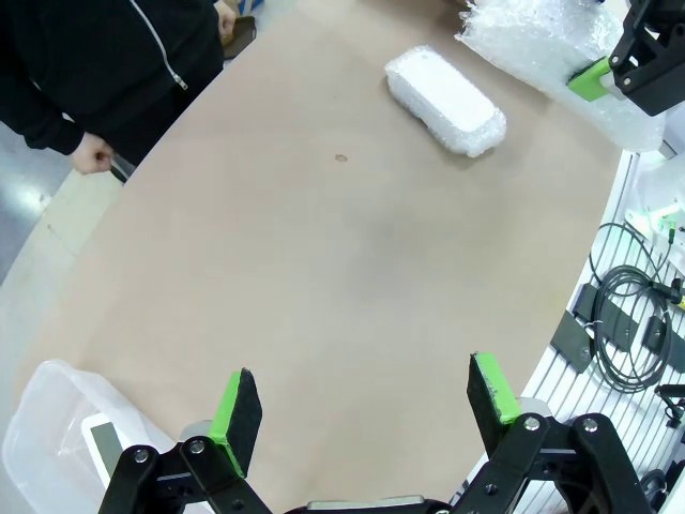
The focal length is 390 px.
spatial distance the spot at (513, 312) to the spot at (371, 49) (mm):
431
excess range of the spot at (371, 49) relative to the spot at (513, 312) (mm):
83
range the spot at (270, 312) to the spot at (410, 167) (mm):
255
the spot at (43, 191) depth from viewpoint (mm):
1469
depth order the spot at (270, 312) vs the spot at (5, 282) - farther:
spot at (5, 282)
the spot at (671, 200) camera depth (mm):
559
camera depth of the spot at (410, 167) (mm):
490
